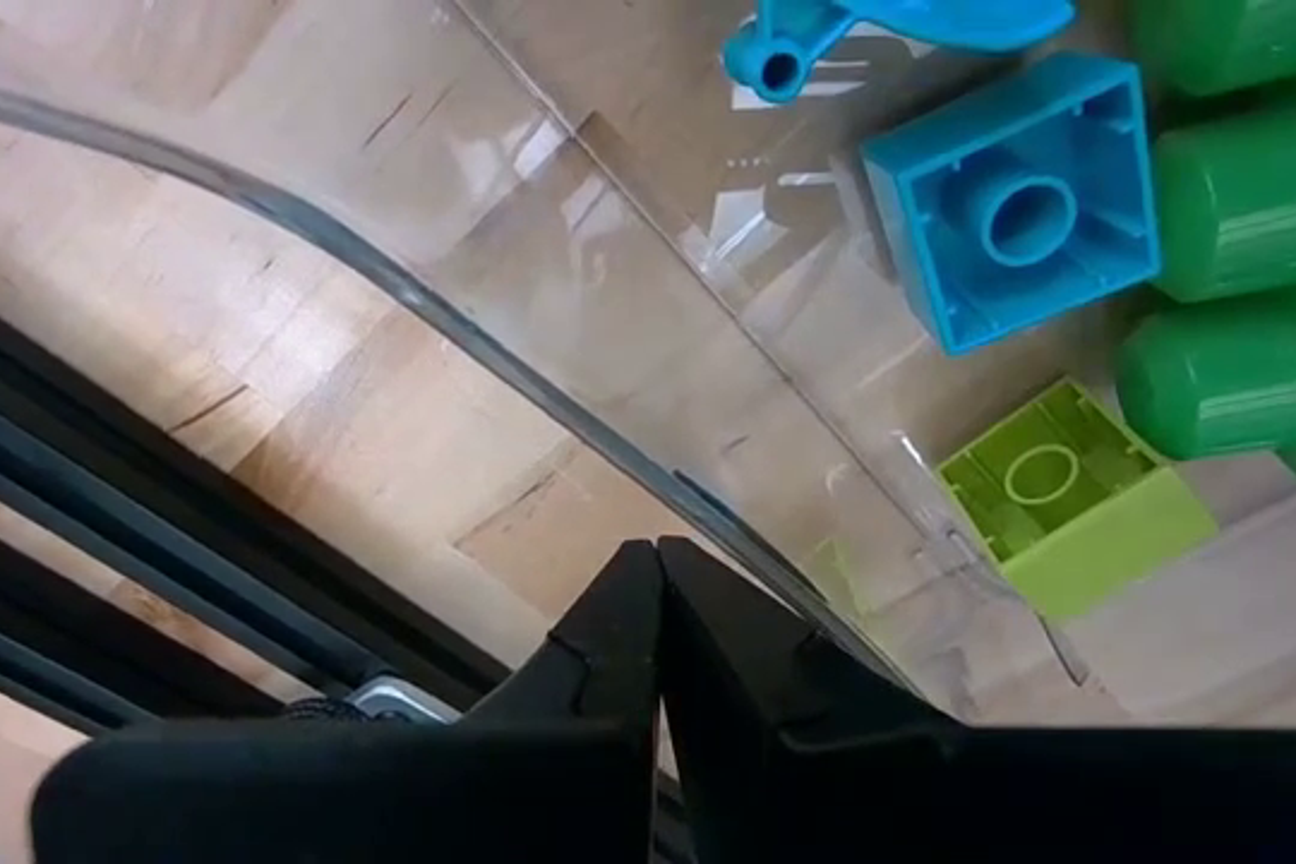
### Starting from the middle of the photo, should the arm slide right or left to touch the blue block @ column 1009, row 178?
Right

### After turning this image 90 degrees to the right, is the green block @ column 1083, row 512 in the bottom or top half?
Bottom

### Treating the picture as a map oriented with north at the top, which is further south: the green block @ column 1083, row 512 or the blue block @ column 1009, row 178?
The green block

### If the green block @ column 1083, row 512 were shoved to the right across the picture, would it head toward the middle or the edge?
The edge

